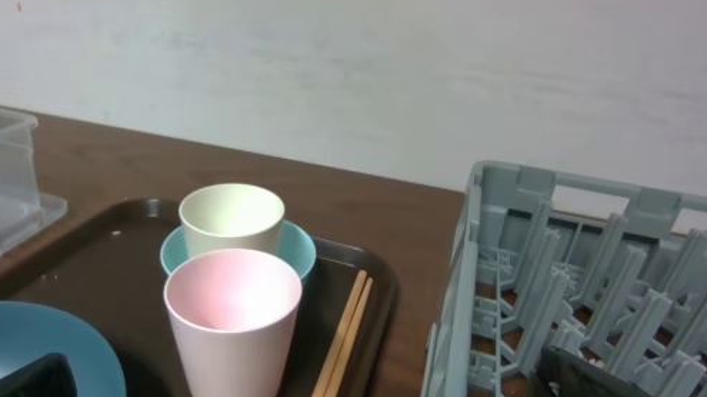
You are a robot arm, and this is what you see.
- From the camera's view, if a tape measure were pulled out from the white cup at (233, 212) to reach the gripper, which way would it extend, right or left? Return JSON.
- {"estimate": "right"}
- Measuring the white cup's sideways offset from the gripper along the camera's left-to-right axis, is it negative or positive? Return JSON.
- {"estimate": "negative"}
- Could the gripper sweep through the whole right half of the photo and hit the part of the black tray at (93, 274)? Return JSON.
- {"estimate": "no"}
